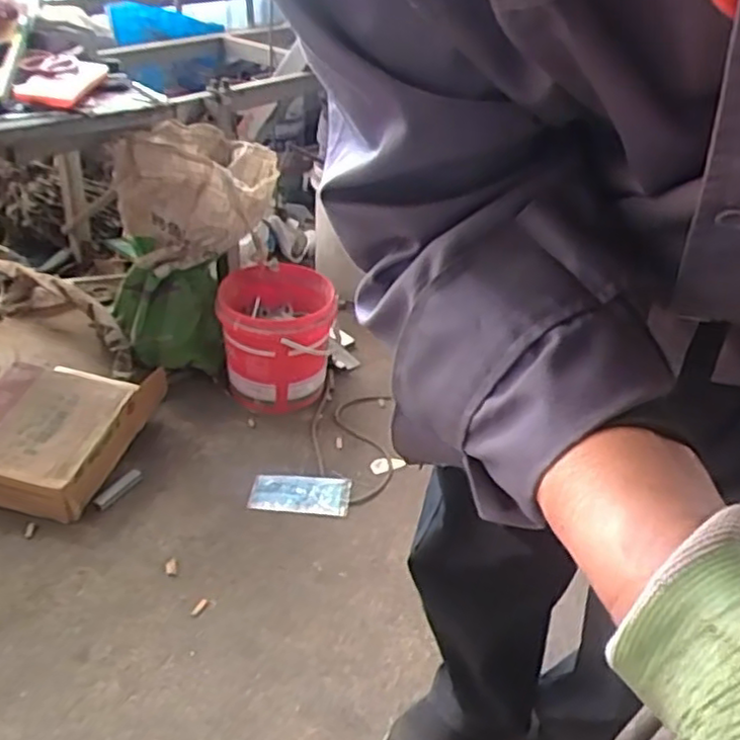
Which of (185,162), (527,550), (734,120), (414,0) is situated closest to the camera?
(734,120)

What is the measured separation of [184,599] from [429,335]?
110.6 centimetres

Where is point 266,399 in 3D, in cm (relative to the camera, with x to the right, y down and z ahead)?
(-24.9, 7.1, 169.2)

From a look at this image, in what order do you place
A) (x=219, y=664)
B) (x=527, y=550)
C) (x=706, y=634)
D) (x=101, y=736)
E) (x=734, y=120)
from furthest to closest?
(x=219, y=664), (x=101, y=736), (x=527, y=550), (x=734, y=120), (x=706, y=634)

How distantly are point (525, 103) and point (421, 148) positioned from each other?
4.6 centimetres

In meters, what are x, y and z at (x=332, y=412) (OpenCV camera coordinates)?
(-0.091, 0.104, 1.715)

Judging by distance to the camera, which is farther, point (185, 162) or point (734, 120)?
point (185, 162)

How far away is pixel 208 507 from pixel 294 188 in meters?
1.720

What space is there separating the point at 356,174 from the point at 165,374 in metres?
1.412

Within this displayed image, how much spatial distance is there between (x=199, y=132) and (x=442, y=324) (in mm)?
1513

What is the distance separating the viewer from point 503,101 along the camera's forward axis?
0.286 metres

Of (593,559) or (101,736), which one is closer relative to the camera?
(593,559)

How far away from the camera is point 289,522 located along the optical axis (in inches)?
55.85

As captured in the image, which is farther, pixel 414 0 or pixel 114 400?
pixel 114 400

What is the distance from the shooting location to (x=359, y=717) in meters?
1.086

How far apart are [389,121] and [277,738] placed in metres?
1.013

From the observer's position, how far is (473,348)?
0.290 m

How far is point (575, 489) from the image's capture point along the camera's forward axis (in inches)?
9.68

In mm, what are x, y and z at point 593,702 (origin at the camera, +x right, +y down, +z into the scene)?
(259, 384, 812)

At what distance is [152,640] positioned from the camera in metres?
1.196

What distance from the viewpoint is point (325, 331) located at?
1.691m

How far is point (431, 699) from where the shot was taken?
1.058 meters

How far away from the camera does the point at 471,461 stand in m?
0.310
